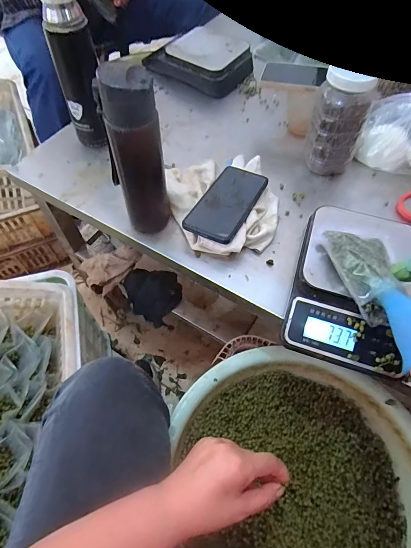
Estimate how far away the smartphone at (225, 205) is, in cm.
53.4
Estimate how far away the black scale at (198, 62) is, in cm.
77.4
